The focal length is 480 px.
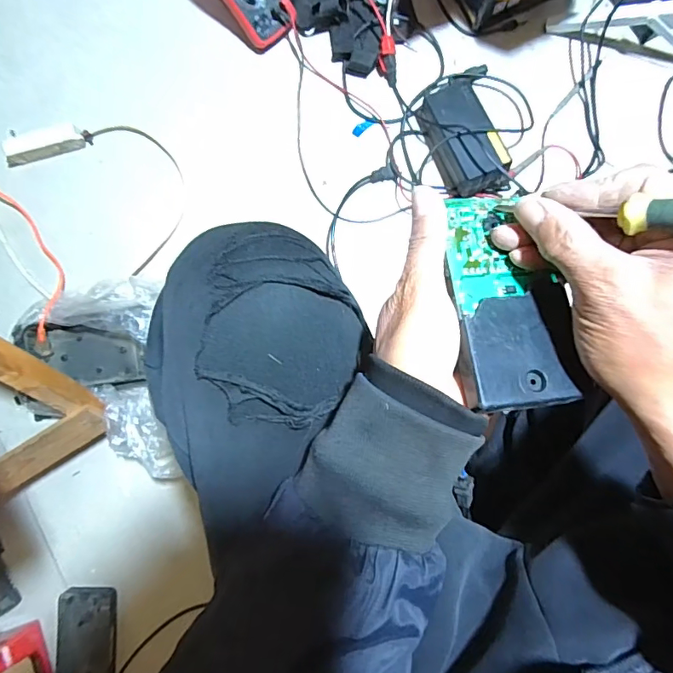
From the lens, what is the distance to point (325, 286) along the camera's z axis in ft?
0.976

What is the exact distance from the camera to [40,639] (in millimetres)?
768

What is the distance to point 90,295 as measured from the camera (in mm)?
755

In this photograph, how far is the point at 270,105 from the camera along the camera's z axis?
81.2cm

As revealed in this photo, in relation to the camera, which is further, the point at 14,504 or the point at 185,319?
the point at 14,504

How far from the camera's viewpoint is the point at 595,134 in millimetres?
785

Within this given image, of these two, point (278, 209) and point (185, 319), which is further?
point (278, 209)

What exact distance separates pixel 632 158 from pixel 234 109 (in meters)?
0.675

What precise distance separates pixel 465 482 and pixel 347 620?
6.30 inches

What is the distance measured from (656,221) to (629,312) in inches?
1.66

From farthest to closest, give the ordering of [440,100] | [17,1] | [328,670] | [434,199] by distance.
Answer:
[17,1]
[440,100]
[434,199]
[328,670]

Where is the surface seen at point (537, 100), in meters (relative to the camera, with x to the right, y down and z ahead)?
(0.338, -0.395, 0.786)

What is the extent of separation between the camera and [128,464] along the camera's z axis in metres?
0.801

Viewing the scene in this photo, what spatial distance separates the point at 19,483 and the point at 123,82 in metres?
0.672

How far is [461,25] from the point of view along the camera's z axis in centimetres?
80.0

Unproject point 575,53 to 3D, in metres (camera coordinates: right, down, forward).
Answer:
(0.403, -0.478, 0.786)

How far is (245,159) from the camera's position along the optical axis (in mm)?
826

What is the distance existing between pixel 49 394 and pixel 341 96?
634 millimetres

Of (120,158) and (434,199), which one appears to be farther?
(120,158)

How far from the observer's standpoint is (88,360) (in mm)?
796

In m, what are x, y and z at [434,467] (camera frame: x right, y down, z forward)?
(0.051, 0.067, 0.251)

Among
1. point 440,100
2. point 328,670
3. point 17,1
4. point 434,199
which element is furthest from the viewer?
point 17,1

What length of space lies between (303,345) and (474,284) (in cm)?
10.6
